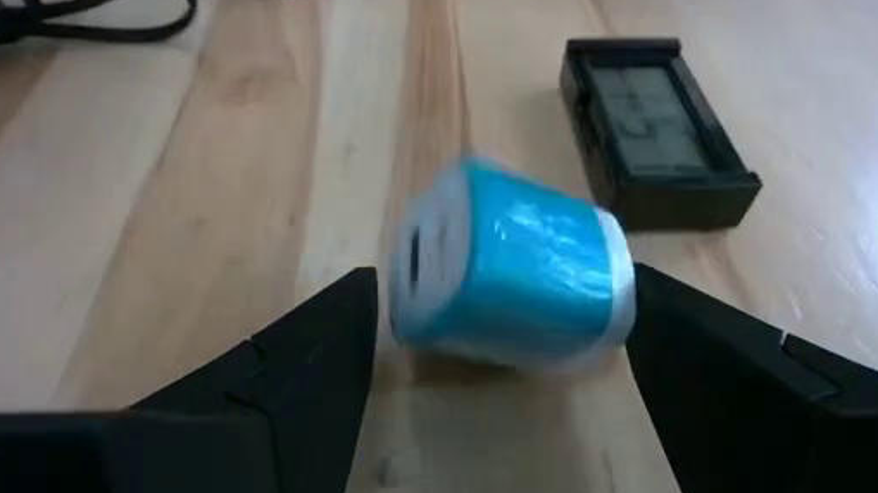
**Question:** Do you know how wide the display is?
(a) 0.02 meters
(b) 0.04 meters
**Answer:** b

